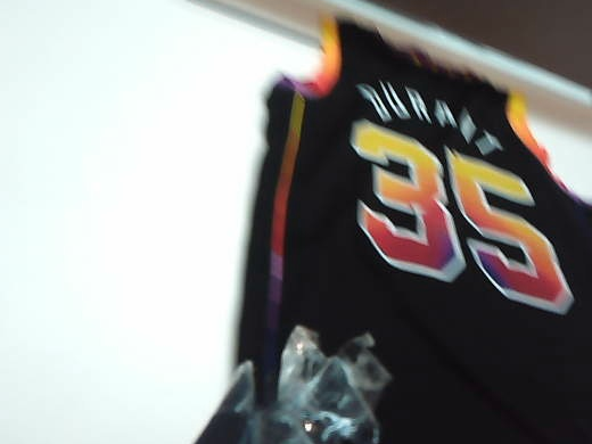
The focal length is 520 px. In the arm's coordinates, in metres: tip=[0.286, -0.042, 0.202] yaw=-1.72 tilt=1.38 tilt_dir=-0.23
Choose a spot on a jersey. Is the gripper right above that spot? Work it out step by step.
Jersey: at (449, 252)
Where the gripper would land: below the picture
Gap right in the picture ≈ 0.208 m
Gap up in the picture ≈ 0.247 m
Picture right, in the arm's axes = (cos(yaw), sin(yaw)) = (cos(-1.72), sin(-1.72)) = (-0.149, -0.989)
Picture up, in the arm's axes = (-sin(yaw), cos(yaw)) = (0.989, -0.149)
Move = gap right × picture right + gap up × picture up = 0.208 × (-0.149, -0.989) + 0.247 × (0.989, -0.149) = (0.213, -0.243) m
Target = tip + move = (0.286, -0.042) + (0.213, -0.243) = (0.499, -0.285) m
Distance to move = √(0.213² + (-0.243)²) = 0.323 m
Lined up (within 0.02 m)? 0.323 ≥ 0.02, so no
